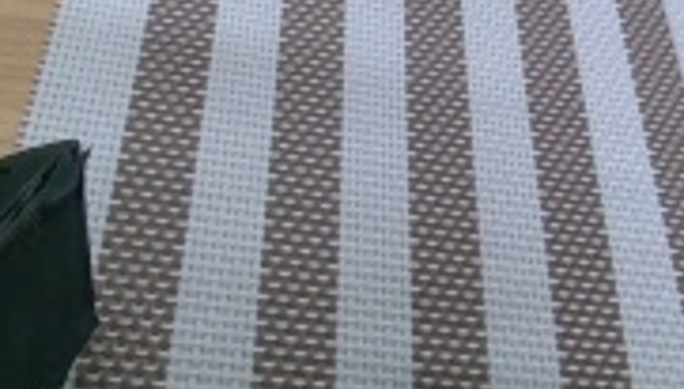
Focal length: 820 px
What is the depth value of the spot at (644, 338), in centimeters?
12.8 centimeters
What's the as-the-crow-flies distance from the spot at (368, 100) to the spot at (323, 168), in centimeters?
1.6 centimeters
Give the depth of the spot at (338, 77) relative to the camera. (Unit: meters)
0.139 meters
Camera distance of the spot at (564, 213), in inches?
5.4 inches
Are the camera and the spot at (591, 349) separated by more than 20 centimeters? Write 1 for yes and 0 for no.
0
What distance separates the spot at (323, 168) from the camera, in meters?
0.130 meters
